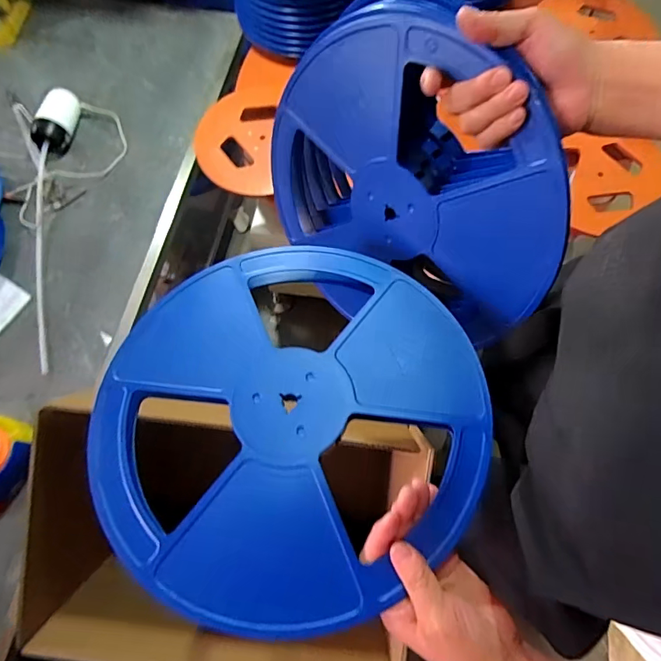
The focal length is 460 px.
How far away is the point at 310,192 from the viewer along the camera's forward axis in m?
0.541

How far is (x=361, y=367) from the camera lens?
1.311 ft

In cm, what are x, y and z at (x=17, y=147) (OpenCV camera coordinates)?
(-68.4, -40.0, 101.4)

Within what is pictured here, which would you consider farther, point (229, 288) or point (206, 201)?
point (206, 201)

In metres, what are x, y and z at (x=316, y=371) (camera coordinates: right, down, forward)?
(-0.012, 0.035, 0.398)

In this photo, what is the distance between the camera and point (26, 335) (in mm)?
898

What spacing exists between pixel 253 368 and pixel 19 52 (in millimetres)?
1170

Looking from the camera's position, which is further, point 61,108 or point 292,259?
point 61,108

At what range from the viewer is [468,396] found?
15.14 inches

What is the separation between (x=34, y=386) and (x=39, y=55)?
0.791m

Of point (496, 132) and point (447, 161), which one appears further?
point (447, 161)

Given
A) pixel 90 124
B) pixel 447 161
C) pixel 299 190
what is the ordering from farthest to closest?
pixel 90 124, pixel 299 190, pixel 447 161

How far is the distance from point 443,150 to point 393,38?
11.3 centimetres

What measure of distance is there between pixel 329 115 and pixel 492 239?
19.5 cm

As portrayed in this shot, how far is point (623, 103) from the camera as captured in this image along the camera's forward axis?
335 millimetres

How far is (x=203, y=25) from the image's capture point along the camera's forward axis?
44.56 inches

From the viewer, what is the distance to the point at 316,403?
38.5cm

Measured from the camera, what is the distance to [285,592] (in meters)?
0.330

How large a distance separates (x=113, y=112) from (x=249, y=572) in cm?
105.8

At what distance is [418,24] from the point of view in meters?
0.362

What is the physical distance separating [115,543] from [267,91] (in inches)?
36.14

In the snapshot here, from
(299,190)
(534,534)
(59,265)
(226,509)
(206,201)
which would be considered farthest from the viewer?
(206,201)

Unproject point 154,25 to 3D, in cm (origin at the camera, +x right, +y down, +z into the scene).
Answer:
(-42.8, -74.3, 112.9)
